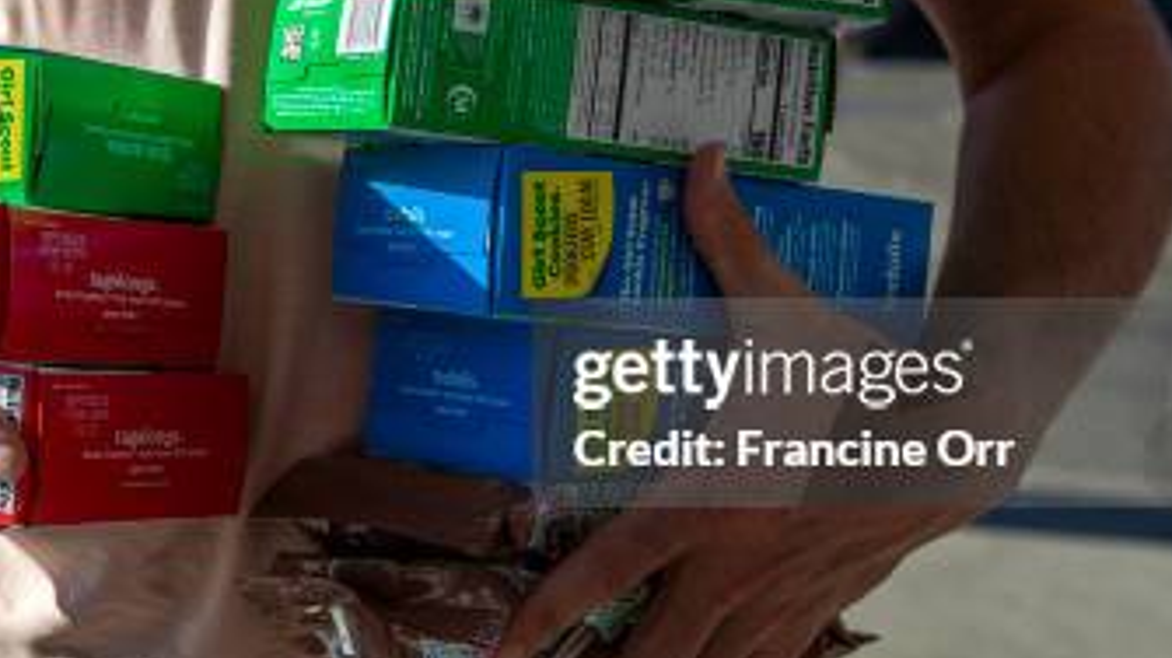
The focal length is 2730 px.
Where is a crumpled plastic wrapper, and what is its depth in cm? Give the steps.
Pixel: (446, 582)
Endpoints: (257, 512), (872, 638)
Size in the image = √((872 − 257)² + (638 − 512)²) = 628 px
Real size ≈ 18.7 cm
Depth = focal length × real size ÷ size in the image = 2730 × 18.7 ÷ 628 = 81.3 cm
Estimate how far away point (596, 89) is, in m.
0.797
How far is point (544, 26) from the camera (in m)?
0.792
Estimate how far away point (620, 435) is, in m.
0.787
